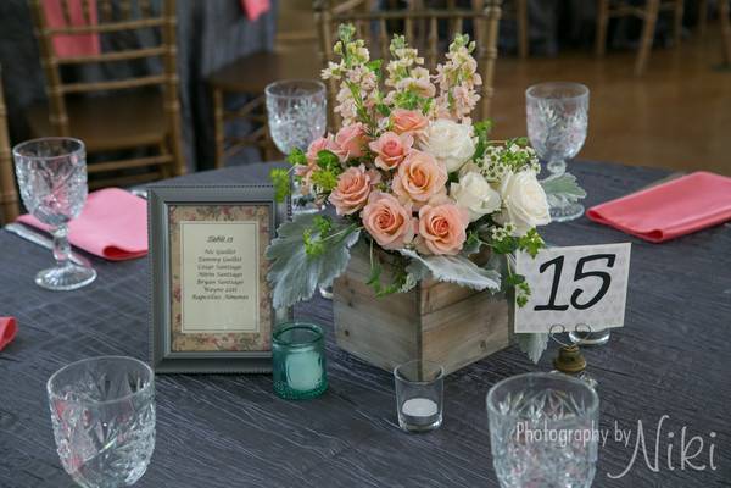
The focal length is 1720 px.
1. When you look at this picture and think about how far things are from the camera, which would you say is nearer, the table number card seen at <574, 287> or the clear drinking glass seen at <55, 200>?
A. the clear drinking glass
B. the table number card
B
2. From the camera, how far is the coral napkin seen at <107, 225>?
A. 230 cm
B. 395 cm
A
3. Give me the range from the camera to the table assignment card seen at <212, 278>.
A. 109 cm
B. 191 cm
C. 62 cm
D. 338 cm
B
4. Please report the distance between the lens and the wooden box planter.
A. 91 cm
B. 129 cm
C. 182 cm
C
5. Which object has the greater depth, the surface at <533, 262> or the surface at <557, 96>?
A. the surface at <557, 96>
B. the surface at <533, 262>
A
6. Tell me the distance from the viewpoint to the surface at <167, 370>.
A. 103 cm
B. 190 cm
B
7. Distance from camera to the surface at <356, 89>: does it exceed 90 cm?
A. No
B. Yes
B
